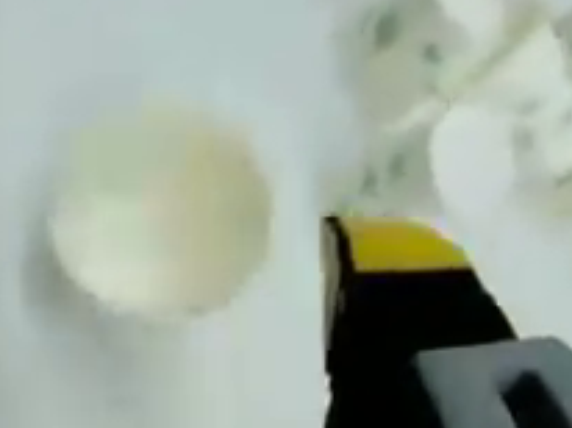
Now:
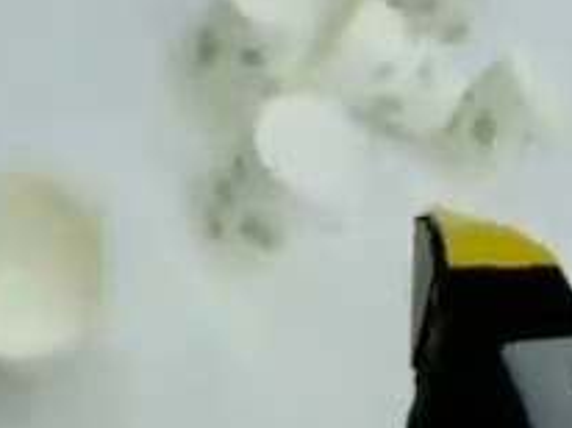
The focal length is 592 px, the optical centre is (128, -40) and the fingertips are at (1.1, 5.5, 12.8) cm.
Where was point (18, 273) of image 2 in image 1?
[168, 223]
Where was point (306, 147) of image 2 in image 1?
[467, 163]
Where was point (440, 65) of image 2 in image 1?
out of view
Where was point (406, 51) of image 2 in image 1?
[558, 91]
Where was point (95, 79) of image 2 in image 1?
[264, 30]
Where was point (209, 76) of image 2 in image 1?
[381, 61]
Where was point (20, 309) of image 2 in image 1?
[170, 262]
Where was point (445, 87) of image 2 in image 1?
out of view
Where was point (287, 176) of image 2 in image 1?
[443, 187]
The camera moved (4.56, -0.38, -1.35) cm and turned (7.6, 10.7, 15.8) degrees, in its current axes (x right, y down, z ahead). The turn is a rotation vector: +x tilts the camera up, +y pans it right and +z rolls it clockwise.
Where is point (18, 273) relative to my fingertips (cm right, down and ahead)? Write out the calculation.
Match in image 1: (168, 223)
Lens distortion: too large to triangulate
Depth by eye ≈ 16.5 cm
Right of the camera ≈ -3.5 cm
Down from the camera ≈ 9.8 cm
Offset = (right, down, depth) - fingertips = (-3.5, 9.8, 16.5) - (1.1, 5.5, 12.8) = (-4.6, 4.3, 3.7) cm
Between the fingers? no
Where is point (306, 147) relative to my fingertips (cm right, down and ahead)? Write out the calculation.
Match in image 1: (467, 163)
Lens distortion: too large to triangulate
Depth by eye ≈ 22.0 cm
Right of the camera ≈ 7.1 cm
Down from the camera ≈ 7.4 cm
Offset = (right, down, depth) - fingertips = (7.1, 7.4, 22.0) - (1.1, 5.5, 12.8) = (6.0, 1.9, 9.2) cm
Between the fingers? no
